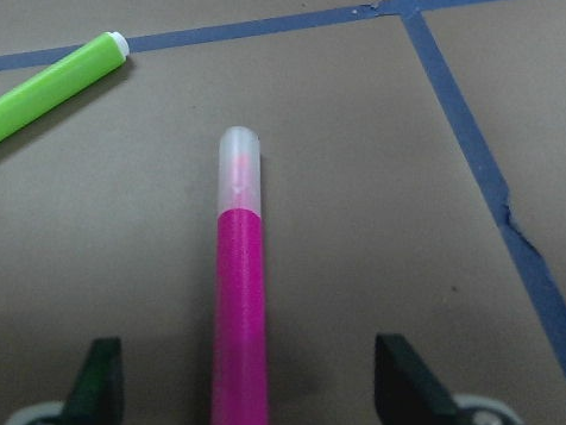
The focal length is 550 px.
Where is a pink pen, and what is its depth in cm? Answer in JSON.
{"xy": [239, 400], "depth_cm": 15.6}
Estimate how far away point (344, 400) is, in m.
0.164
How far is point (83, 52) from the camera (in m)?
0.239
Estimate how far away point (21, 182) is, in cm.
22.2
